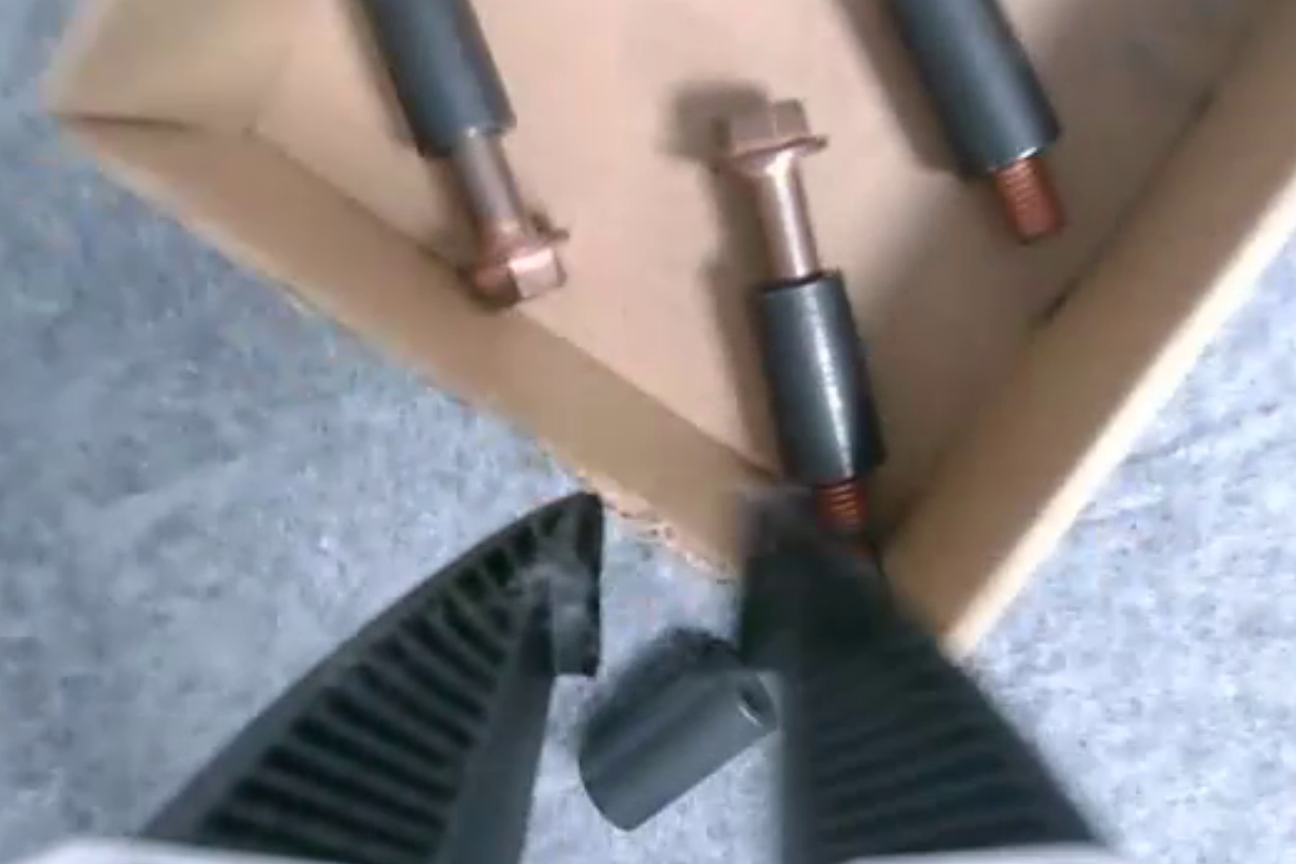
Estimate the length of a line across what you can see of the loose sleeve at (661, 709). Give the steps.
True size ≈ 2.5 cm
Edges: (629, 663), (708, 776)
Size in the image = √((708 − 629)² + (776 − 663)²) = 138 px
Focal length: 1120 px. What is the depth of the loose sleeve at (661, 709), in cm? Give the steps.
Distance from the camera = focal length × true size ÷ size in the image = 1120 × 2.5 ÷ 138 = 20.3 cm
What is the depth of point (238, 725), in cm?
22.4
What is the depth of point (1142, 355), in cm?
15.6
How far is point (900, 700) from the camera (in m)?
0.09
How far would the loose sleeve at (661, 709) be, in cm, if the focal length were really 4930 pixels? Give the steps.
Distance from the camera = focal length × true size ÷ size in the image = 4930 × 2.5 ÷ 138 = 89.3 cm
